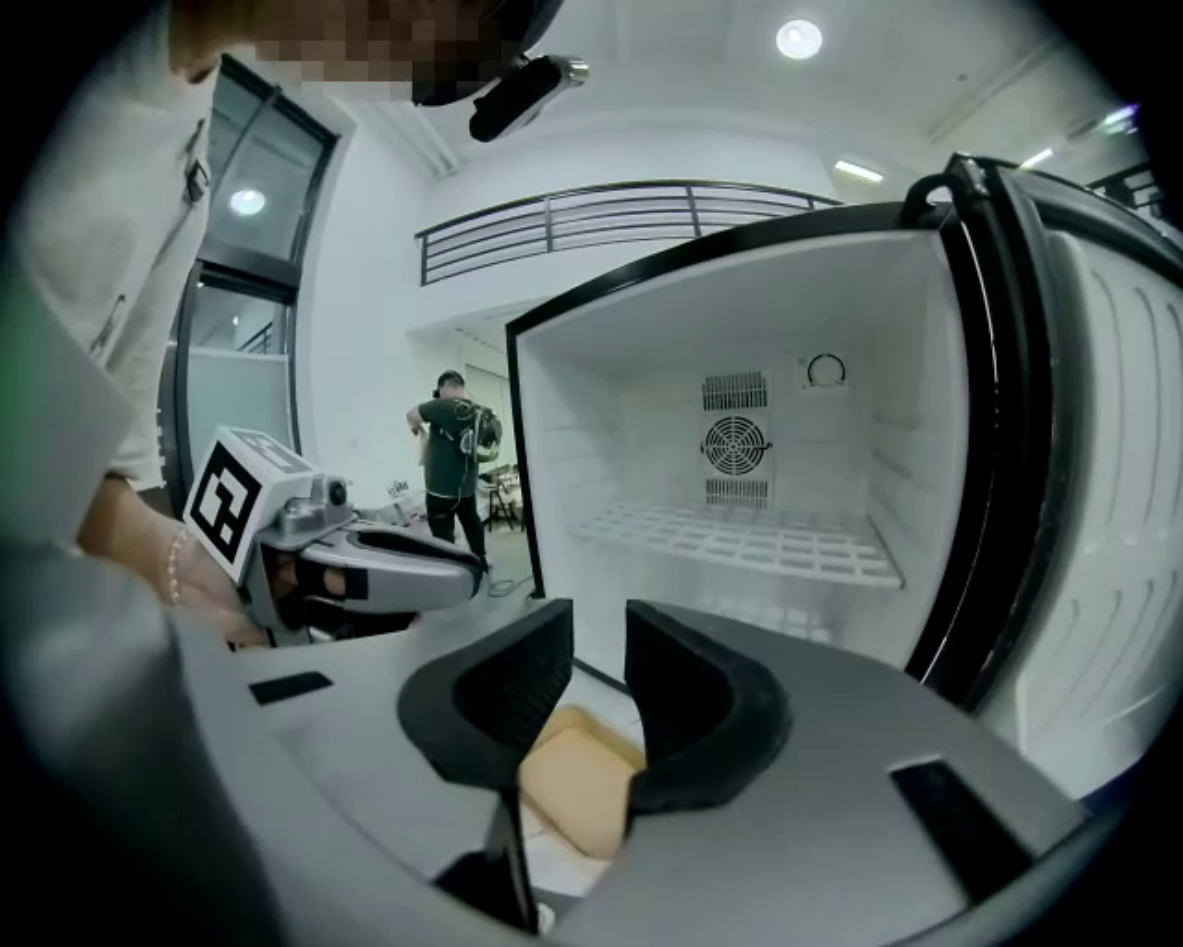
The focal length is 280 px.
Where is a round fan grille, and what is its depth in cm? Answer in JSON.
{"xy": [732, 444], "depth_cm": 35.5}
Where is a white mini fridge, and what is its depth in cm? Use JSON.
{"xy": [773, 465], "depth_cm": 33.3}
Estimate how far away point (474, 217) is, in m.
2.369
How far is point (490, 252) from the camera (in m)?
2.465
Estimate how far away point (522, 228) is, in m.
2.383
